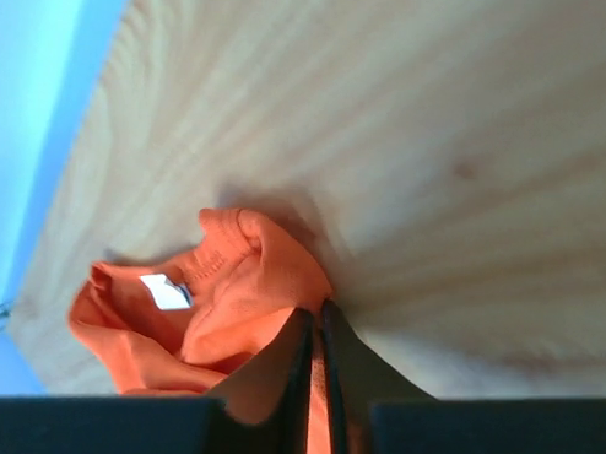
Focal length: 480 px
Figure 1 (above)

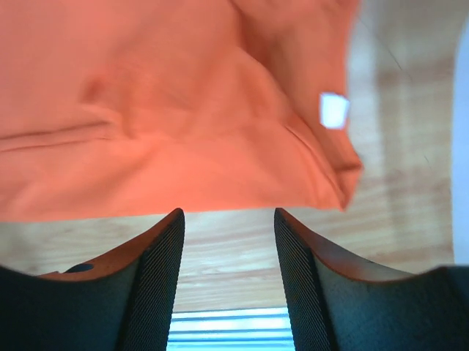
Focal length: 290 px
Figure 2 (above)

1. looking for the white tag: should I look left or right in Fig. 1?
left
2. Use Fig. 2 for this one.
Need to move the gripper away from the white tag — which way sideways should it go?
left
